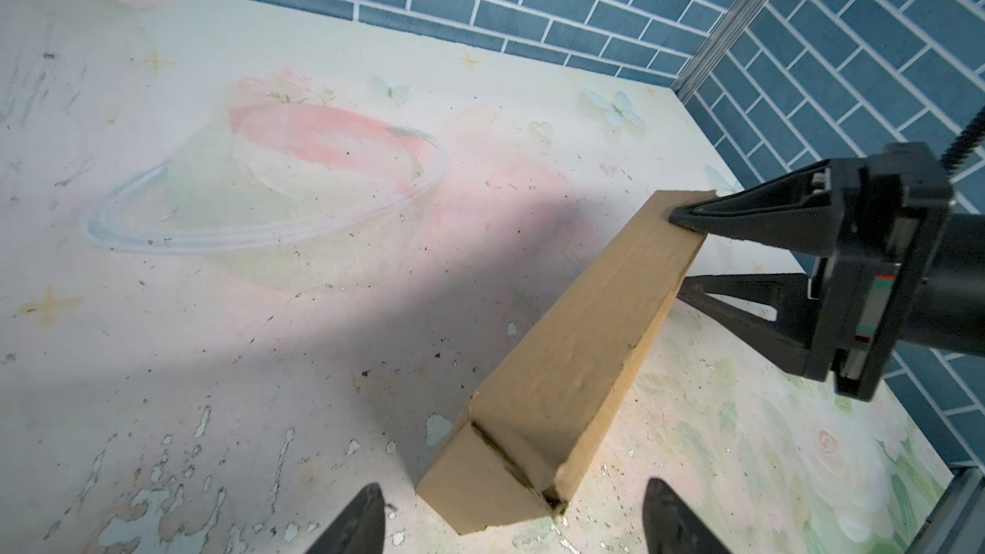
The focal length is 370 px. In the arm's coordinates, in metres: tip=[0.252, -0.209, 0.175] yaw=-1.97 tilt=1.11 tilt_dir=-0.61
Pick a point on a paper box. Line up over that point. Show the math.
Paper box: pixel (520, 447)
Spot straight below the gripper: (394, 532)
Offset right in the picture ≈ 0.010 m
Offset up in the picture ≈ 0.015 m
Picture right, in the arm's axes = (cos(yaw), sin(yaw)) = (cos(-1.97), sin(-1.97)) = (-0.389, -0.921)
Picture up, in the arm's axes = (-sin(yaw), cos(yaw)) = (0.921, -0.389)
Move = offset right × picture right + offset up × picture up = 0.010 × (-0.389, -0.921) + 0.015 × (0.921, -0.389) = (0.010, -0.015) m
Target = tip + move = (0.252, -0.209) + (0.010, -0.015) = (0.262, -0.224) m
Length of the move = √(0.010² + (-0.015)²) = 0.018 m
Lined up before the move (within 0.02 m)? 0.018 < 0.02, so yes
